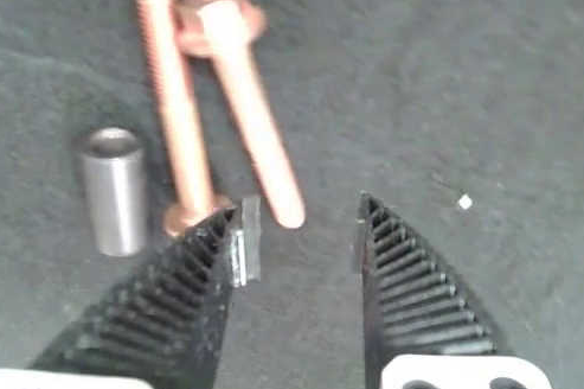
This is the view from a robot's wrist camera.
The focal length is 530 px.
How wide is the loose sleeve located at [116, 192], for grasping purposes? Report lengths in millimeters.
18
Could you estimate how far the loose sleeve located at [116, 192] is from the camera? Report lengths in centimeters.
15.4
